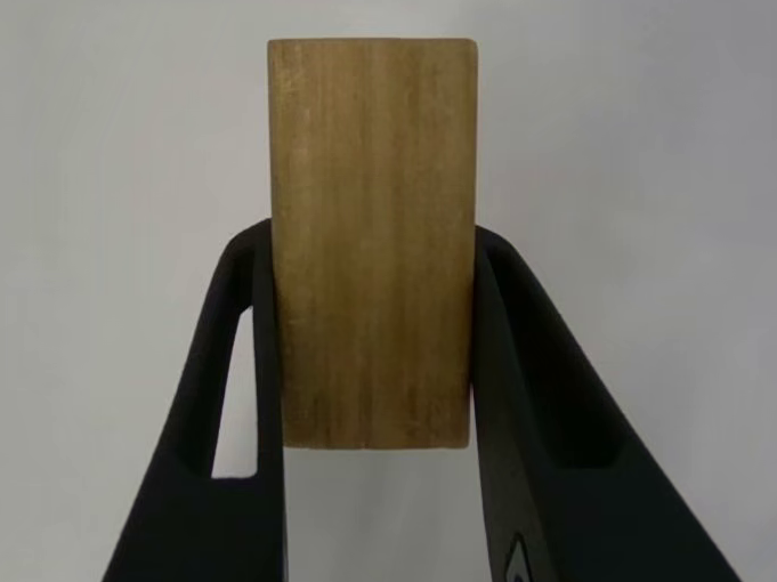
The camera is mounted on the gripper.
From the lens, the wooden block is about 10.0 centimeters away.
The true width of the wooden block is 2.8 centimeters.
The estimate for the length of the wooden block is 5.8 centimeters.
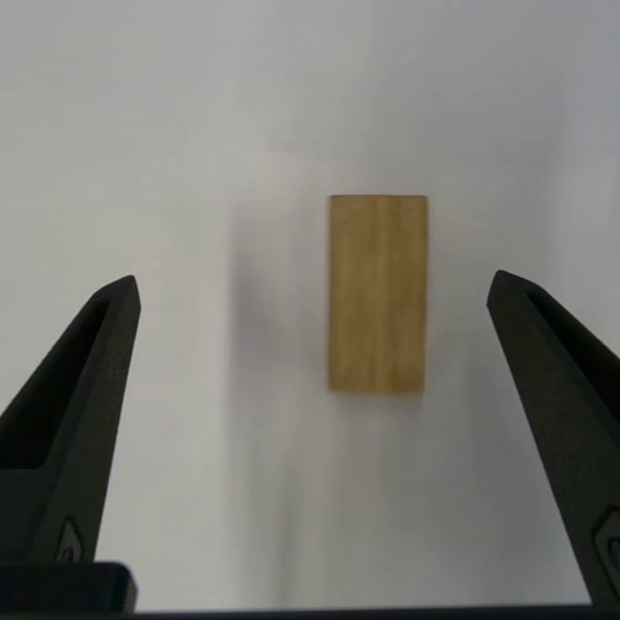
From the lens, the wooden block is about 15.6 centimeters away.
